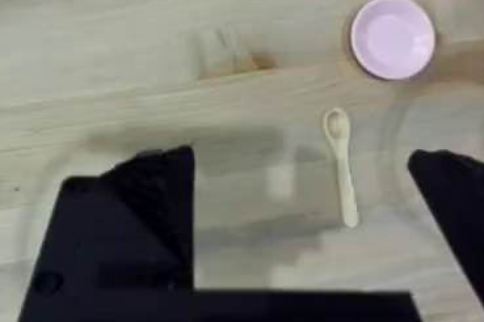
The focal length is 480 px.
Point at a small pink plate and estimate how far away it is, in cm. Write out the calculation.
Pixel: (392, 32)
Edge pixels: (352, 37), (434, 37)
Size in the image = 434 - 352 = 82 px
Physical size ≈ 7.9 cm
Distance from the camera = focal length × physical size / size in the image = 480 × 7.9 / 82 = 46.2 cm
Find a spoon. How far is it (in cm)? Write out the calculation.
Pixel: (337, 122)
Edge pixels: (333, 108), (356, 224)
Size in the image = √((356 - 333)² + (224 - 108)²) = 118 px
Physical size ≈ 10.9 cm
Distance from the camera = focal length × physical size / size in the image = 480 × 10.9 / 118 = 44.3 cm
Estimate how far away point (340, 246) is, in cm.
44.0
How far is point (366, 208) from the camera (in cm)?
44.4
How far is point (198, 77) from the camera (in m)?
0.45
